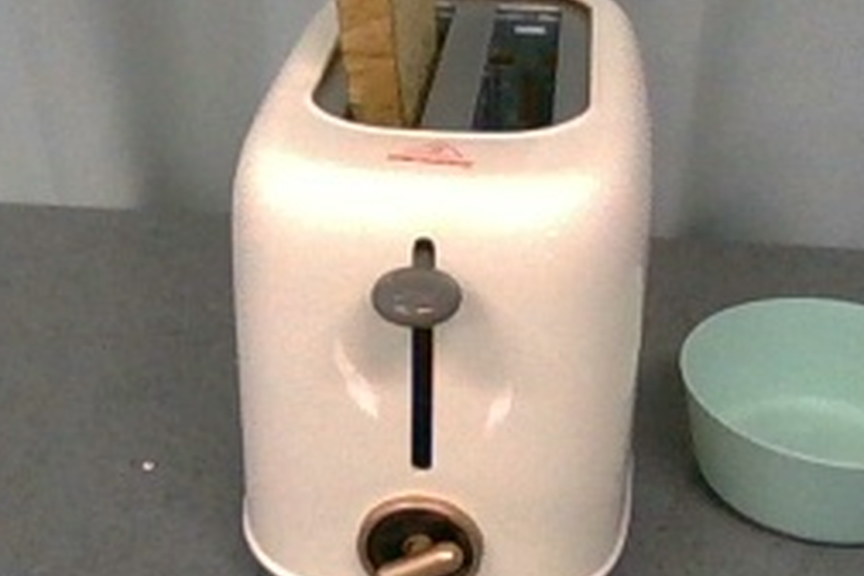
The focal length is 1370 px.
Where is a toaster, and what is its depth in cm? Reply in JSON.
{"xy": [437, 272], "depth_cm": 37.1}
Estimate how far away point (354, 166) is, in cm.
38.5
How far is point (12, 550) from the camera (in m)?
0.493
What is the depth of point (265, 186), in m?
0.391
